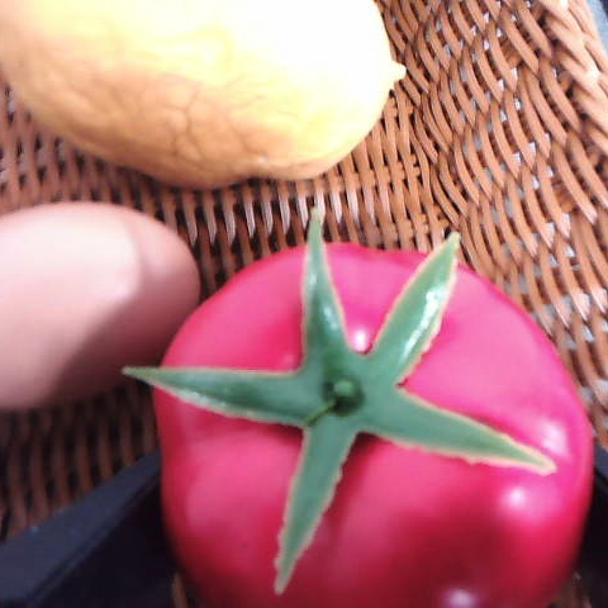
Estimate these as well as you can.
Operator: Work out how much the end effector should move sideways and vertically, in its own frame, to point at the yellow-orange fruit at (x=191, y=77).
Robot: left 1.6 in; up 2.9 in
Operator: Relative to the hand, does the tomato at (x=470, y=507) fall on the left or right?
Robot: right
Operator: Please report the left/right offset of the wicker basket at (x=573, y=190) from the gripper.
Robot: right 1.8 in
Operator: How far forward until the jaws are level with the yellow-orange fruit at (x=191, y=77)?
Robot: 1.1 in
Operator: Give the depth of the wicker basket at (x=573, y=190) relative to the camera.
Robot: 5.6 in
